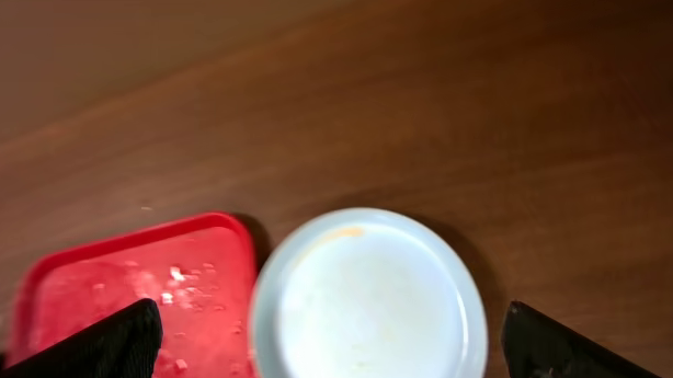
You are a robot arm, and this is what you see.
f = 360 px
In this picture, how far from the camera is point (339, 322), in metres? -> Its depth is about 0.303 metres.
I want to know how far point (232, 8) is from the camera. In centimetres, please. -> Somewhere near 37.4 centimetres.
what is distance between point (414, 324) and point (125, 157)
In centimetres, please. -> 38.0 centimetres
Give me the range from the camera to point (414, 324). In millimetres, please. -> The depth is 287 millimetres.
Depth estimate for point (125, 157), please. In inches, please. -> 16.8 inches.
